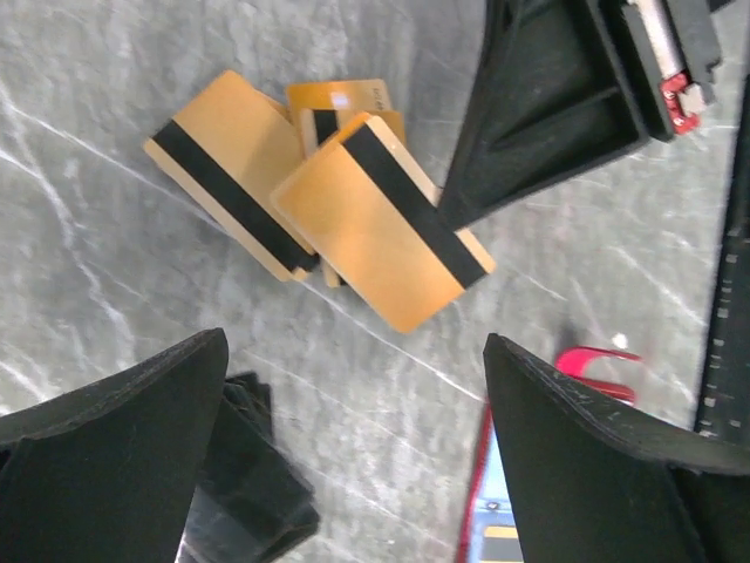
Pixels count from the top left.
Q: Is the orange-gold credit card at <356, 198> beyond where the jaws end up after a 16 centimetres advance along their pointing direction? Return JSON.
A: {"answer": false}
